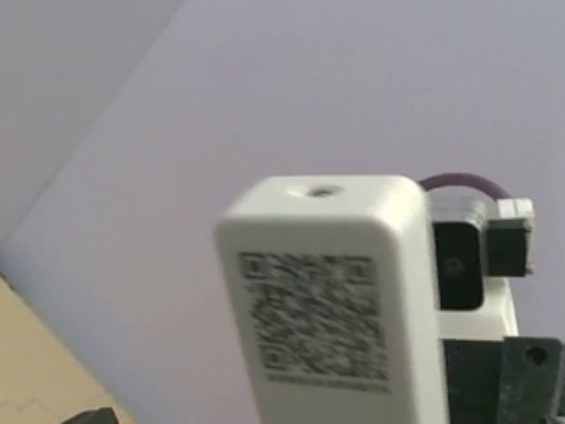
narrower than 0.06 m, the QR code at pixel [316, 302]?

Yes

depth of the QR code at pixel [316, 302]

0.130 m

